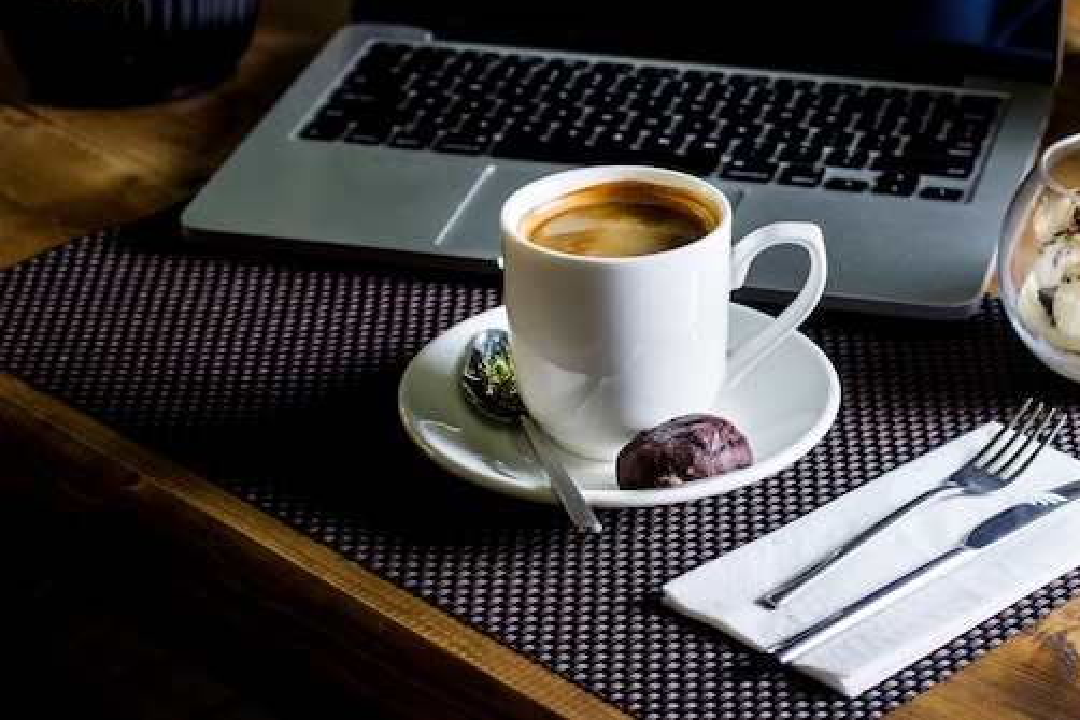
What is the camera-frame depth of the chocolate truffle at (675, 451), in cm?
100.5
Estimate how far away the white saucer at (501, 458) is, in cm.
104.2
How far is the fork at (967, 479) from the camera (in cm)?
102.5
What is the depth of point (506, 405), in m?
1.055
